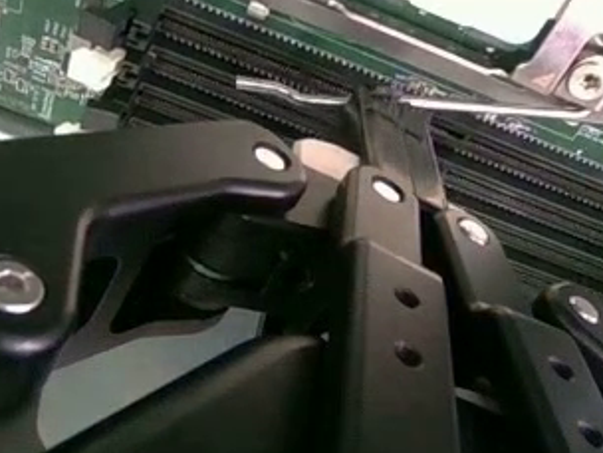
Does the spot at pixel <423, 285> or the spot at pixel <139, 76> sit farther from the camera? the spot at pixel <139, 76>
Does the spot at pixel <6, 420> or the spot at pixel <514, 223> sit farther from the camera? the spot at pixel <514, 223>
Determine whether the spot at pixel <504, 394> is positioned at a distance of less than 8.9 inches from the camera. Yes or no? yes
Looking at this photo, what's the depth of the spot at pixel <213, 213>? 4 inches
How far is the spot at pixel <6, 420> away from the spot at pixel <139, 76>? 4 inches
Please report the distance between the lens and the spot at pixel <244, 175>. 4 inches
